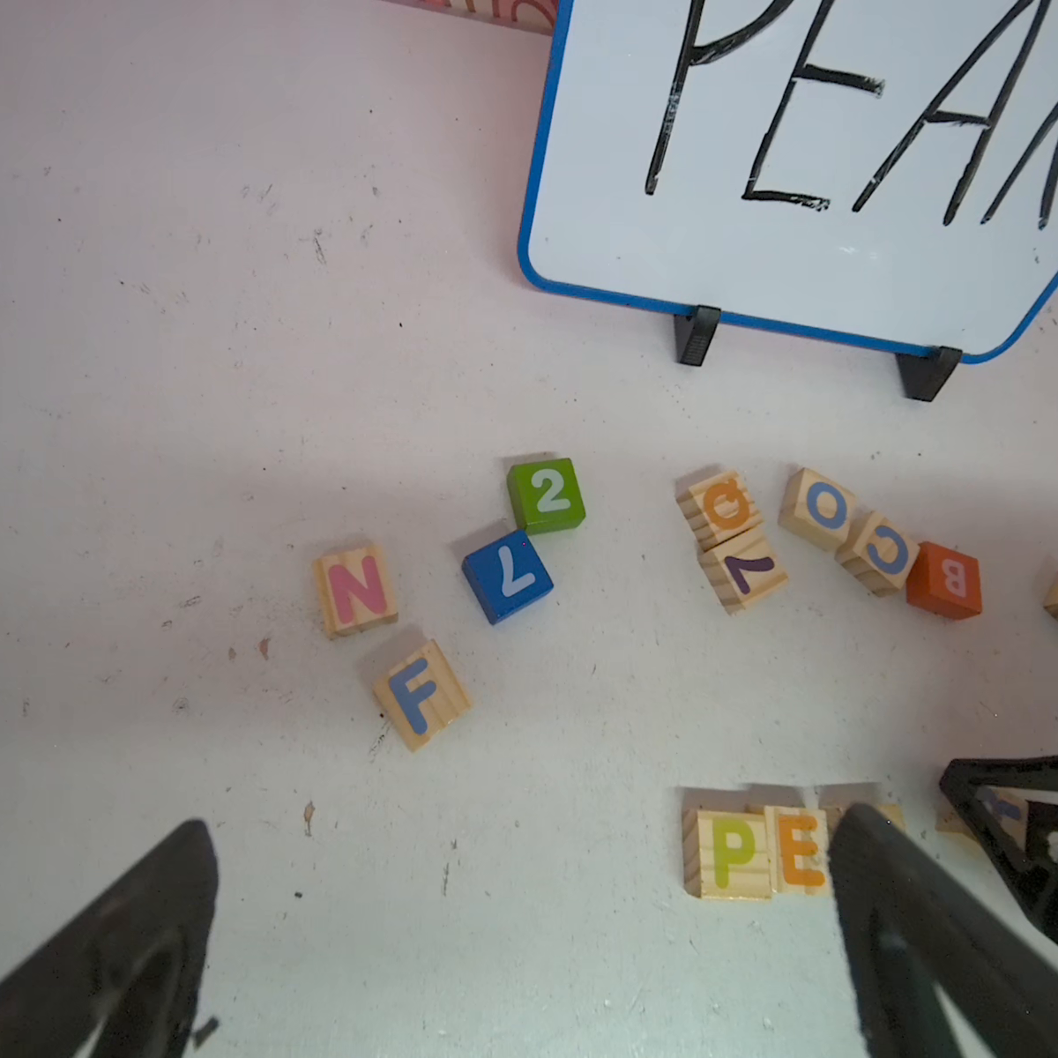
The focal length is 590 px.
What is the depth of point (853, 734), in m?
0.275
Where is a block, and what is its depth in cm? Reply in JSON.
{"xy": [506, 575], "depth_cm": 25.5}
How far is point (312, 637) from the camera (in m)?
0.244
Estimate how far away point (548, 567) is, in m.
0.275
